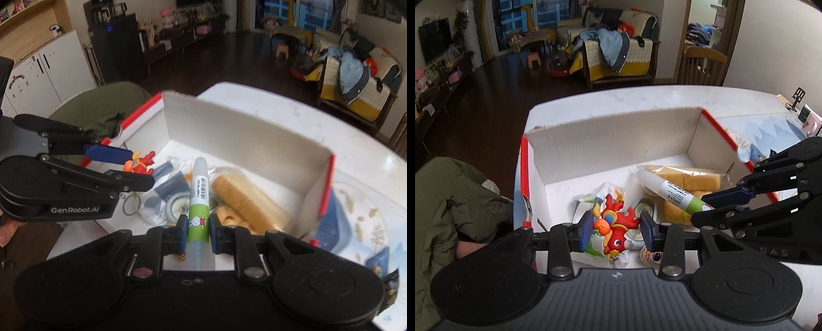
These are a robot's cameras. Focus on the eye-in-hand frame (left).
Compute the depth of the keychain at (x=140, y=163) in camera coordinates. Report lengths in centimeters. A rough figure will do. 20
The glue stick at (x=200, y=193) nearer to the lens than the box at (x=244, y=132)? Yes
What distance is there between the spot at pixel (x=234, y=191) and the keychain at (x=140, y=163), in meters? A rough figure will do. 0.11
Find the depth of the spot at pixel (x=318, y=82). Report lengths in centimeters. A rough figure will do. 144
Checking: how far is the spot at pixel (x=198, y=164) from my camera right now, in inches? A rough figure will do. 7
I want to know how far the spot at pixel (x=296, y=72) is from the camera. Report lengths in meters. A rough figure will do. 1.86
